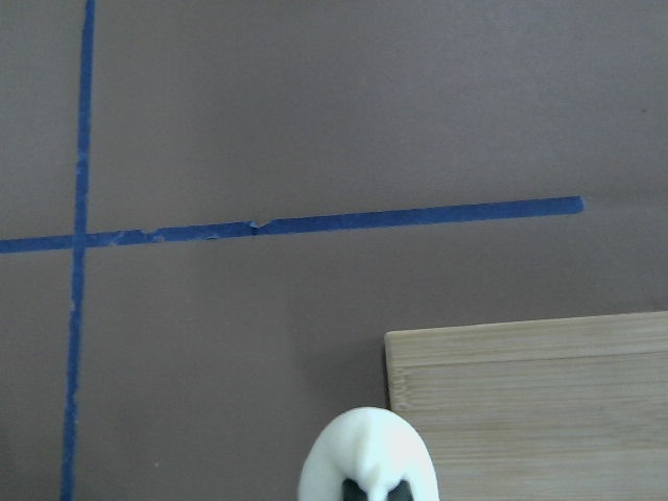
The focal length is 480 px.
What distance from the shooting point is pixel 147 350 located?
0.315 meters

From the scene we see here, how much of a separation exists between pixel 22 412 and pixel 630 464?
14.54 inches

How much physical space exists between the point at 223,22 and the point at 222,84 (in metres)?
0.047

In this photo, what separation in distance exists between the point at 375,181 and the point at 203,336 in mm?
148

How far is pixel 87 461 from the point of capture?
12.26 inches

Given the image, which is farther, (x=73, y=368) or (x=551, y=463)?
(x=73, y=368)

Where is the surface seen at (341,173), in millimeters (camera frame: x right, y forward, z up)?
(4, 308, 48)

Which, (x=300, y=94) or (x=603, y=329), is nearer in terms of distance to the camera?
(x=603, y=329)

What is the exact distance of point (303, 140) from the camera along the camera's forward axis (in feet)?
1.040

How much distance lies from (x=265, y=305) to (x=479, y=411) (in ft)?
0.458

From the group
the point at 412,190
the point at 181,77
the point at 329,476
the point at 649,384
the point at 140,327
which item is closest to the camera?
the point at 329,476

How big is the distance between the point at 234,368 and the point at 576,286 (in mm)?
209

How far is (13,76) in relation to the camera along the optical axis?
1.215 ft

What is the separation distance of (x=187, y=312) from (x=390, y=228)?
0.142 m

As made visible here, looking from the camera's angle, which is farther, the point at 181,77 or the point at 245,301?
the point at 181,77

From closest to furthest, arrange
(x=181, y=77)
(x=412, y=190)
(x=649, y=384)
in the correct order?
(x=649, y=384)
(x=412, y=190)
(x=181, y=77)

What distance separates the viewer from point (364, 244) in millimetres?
299

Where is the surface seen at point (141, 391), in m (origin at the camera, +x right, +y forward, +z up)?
(-0.125, 0.312, -0.092)

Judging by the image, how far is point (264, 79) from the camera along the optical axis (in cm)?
32.9

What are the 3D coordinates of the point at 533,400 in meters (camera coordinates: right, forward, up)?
(0.104, 0.252, -0.079)

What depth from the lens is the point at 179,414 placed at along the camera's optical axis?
30.5cm

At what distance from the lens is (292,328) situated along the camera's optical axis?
0.981 feet

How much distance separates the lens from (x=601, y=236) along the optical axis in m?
0.273
